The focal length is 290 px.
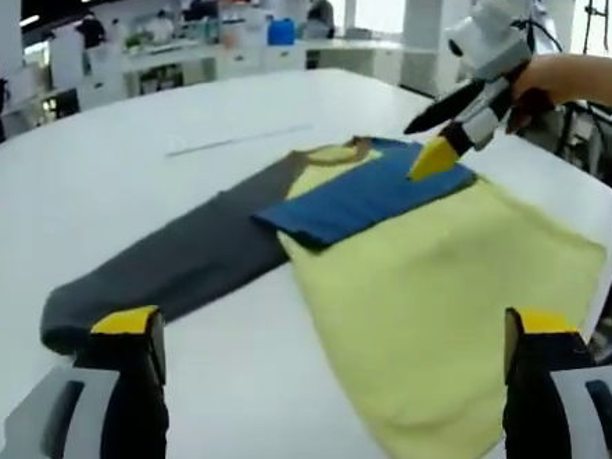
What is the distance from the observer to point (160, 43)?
4.130 meters

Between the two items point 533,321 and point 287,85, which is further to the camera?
point 287,85

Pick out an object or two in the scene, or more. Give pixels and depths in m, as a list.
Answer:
- grey sleeve (154, 262): 0.270 m
- brown collar (342, 150): 0.451 m
- blue sleeve (362, 194): 0.359 m
- white table (85, 182): 0.397 m

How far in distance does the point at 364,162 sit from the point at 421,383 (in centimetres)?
32.1

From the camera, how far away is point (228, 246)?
0.957ft

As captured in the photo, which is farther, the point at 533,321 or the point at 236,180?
the point at 236,180

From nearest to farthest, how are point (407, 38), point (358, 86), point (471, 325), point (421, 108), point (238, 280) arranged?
point (471, 325)
point (238, 280)
point (421, 108)
point (358, 86)
point (407, 38)

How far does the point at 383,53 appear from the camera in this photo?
102.71 inches

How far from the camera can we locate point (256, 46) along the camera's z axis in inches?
83.69

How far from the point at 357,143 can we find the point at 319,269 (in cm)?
28.3

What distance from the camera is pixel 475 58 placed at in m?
0.200

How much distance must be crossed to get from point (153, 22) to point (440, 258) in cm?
645.7

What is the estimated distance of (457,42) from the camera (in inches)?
8.14

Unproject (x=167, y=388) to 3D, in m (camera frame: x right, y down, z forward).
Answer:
(-0.102, 0.118, 0.175)

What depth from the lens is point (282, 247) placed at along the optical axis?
11.47 inches

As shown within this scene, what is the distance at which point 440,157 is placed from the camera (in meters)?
0.243

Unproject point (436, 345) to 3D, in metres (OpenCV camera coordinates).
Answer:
(0.097, 0.093, 0.200)
